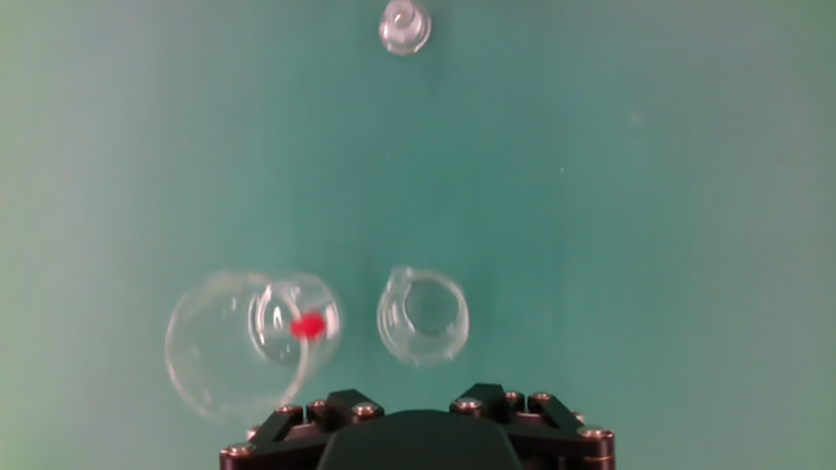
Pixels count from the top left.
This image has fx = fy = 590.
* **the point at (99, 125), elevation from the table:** 0 inches
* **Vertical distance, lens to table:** 17 inches
